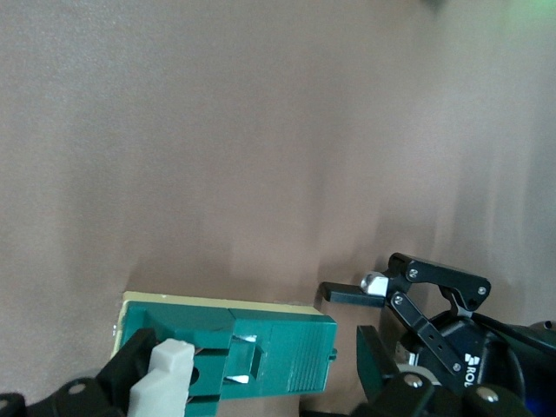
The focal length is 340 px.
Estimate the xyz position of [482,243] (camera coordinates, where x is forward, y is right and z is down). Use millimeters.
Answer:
(311, 189, 31)

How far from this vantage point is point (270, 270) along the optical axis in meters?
0.215

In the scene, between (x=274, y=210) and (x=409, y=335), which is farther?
(x=409, y=335)

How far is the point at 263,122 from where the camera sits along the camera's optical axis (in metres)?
0.206

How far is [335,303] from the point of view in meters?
0.242

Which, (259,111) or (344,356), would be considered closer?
(259,111)

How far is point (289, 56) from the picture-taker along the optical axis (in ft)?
0.690

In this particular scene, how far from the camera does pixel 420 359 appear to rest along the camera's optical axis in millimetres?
233

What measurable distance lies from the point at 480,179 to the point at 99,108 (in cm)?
30.5

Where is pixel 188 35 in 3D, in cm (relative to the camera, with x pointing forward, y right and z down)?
(18.3, -5.0, -9.6)

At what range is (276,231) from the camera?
0.706 feet

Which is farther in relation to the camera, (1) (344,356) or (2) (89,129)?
(1) (344,356)

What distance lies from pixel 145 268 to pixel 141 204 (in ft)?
0.115

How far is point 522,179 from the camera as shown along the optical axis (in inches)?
13.02

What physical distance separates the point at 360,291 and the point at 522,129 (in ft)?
0.795

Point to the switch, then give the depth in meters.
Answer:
[234,347], 0.168 meters

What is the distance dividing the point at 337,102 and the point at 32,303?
0.686 feet

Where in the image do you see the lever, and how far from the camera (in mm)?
(161, 382), 116 mm

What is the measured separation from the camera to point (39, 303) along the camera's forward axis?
0.161 metres
